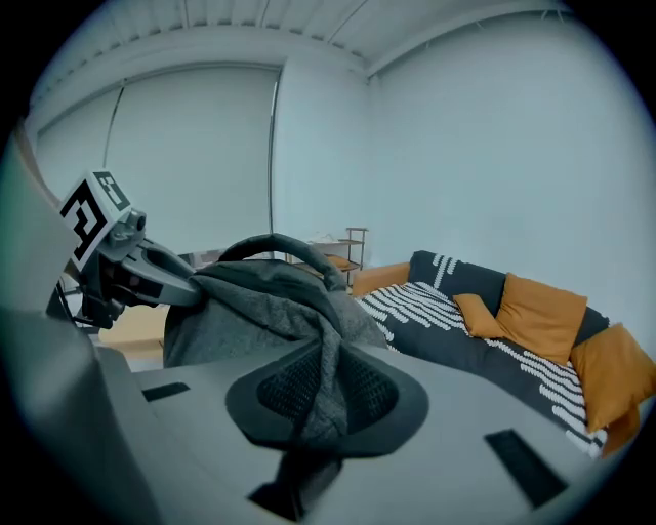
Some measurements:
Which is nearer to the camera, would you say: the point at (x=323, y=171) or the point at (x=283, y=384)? the point at (x=283, y=384)
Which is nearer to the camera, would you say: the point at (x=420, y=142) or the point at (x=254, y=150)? the point at (x=420, y=142)
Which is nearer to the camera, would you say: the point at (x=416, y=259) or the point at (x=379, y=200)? the point at (x=416, y=259)
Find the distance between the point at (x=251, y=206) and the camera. 5.3 ft
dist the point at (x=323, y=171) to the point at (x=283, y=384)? 6.2 ft
